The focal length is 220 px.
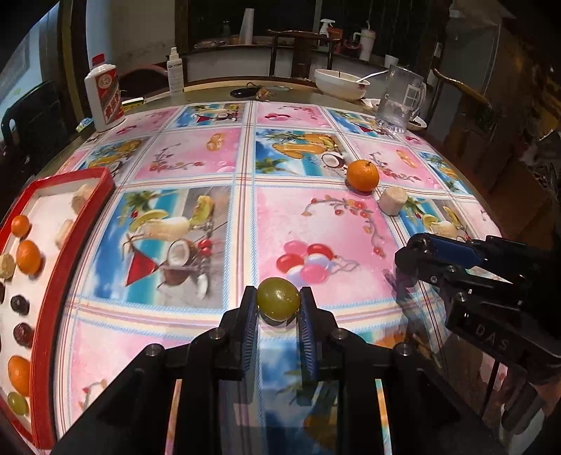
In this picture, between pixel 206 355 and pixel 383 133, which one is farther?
pixel 383 133

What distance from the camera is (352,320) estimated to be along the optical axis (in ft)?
0.438

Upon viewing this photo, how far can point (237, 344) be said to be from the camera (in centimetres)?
7.0

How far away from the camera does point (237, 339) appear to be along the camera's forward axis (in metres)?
0.073

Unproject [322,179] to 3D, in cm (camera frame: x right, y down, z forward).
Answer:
(4.8, -6.2, 22.6)

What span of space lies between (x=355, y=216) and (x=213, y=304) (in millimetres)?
147

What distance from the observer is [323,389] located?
104 millimetres

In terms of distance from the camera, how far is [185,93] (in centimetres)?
45.3

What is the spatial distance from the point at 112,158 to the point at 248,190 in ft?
0.775

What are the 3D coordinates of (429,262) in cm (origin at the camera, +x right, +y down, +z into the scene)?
(9.8, 1.7, 11.4)

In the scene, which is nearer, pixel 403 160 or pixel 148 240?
pixel 148 240

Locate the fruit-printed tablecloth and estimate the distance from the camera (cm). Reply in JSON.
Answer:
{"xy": [196, 154], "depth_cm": 24.1}

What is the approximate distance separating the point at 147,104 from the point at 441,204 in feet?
2.211

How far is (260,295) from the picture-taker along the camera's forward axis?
11.1 cm

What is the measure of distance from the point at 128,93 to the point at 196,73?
0.604 m

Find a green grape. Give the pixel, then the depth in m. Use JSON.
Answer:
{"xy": [279, 298], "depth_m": 0.109}

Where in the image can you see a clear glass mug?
(400, 102)

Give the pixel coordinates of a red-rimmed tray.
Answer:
(75,224)

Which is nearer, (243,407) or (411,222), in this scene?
(243,407)

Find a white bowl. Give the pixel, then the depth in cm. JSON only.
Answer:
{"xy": [340, 84], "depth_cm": 48.7}

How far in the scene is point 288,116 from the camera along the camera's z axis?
13.53 inches

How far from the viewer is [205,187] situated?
20.3cm
